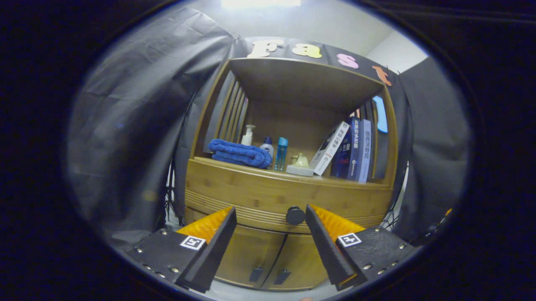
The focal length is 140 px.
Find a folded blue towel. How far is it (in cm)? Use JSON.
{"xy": [240, 153], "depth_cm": 35.7}
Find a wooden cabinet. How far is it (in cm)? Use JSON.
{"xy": [293, 125], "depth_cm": 66.8}
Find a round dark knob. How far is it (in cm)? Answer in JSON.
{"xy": [295, 215], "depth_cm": 23.8}
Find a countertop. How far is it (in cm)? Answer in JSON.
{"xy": [262, 172], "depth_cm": 29.3}
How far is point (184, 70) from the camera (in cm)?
51.3
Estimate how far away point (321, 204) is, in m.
0.271
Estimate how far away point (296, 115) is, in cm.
67.1
